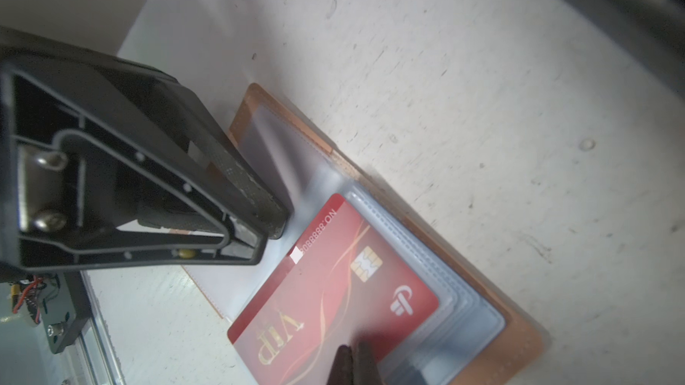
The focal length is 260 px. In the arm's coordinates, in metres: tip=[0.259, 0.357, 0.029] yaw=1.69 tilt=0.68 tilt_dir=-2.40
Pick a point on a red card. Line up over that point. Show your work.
Red card: pixel (343, 293)
Where the gripper would land: (360, 344)
Offset right in the picture ≈ -0.003 m
Offset up in the picture ≈ 0.023 m
Picture right, in the arm's axes = (cos(yaw), sin(yaw)) = (cos(1.69), sin(1.69)) = (-0.119, 0.993)
Picture up, in the arm's axes = (-sin(yaw), cos(yaw)) = (-0.993, -0.119)
Move = offset right * picture right + offset up * picture up = -0.003 * (-0.119, 0.993) + 0.023 * (-0.993, -0.119) = (-0.022, -0.006) m
New position = tip + move = (0.259, 0.357) + (-0.022, -0.006) = (0.237, 0.351) m
Length of the move = sqrt((-0.022)^2 + (-0.006)^2) = 0.023 m
Lined up before the move (within 0.02 m)? 0.023 >= 0.02, so no
